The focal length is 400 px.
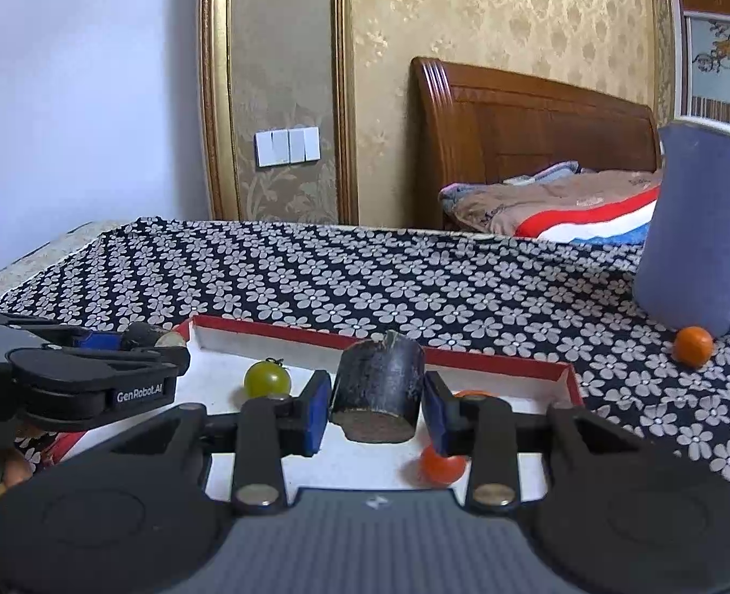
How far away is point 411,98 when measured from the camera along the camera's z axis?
3.798 feet

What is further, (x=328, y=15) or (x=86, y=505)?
(x=328, y=15)

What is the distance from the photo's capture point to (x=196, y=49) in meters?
0.802

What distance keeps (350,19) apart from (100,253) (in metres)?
0.861

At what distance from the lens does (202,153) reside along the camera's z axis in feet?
3.044

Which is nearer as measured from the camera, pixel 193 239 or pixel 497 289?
pixel 497 289

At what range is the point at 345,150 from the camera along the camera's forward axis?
107.7 centimetres

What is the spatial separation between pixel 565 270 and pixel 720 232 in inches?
8.66

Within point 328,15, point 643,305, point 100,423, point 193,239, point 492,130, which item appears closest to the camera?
point 100,423

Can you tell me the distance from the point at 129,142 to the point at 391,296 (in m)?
0.863

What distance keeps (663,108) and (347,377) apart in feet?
9.730

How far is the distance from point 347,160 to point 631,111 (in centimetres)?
175.9

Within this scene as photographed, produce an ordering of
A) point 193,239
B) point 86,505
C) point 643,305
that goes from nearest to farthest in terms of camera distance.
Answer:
point 86,505
point 643,305
point 193,239

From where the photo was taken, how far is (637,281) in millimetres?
415

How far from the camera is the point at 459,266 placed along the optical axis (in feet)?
1.644

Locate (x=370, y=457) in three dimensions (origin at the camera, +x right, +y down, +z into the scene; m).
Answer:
(0.003, 0.103, 0.244)

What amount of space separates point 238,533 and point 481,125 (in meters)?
1.358

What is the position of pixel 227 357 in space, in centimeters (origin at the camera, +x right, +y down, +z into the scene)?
(-12.1, 5.4, 33.7)

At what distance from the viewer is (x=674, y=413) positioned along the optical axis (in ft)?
0.794

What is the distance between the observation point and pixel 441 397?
4.26 inches

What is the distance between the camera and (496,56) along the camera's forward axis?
48.90 inches

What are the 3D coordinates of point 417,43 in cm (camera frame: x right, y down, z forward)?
(16.3, -80.2, 109.0)

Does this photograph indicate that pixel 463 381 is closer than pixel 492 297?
Yes
